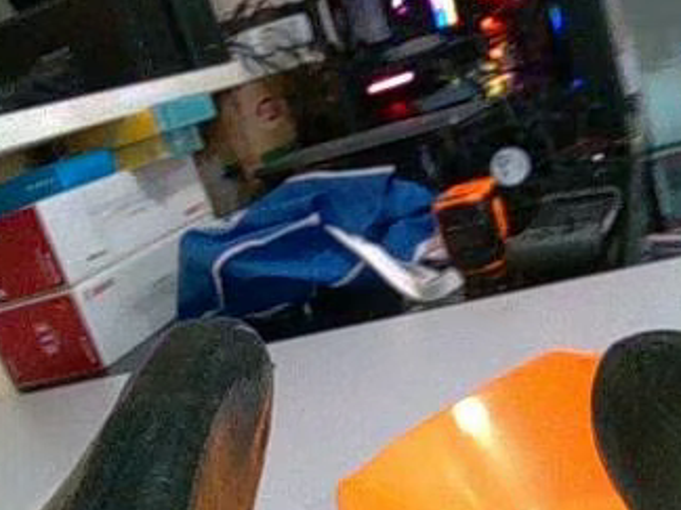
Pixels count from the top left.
distance camera to pixel (53,141): 105 centimetres
pixel (457,420) z distance from camera: 42 centimetres
depth of pixel (116,28): 108 centimetres
pixel (446,210) z distance from camera: 83 centimetres
pixel (333,194)–pixel (520,420) distance: 52 centimetres
pixel (560,126) to pixel (520,420) depth separation: 66 centimetres
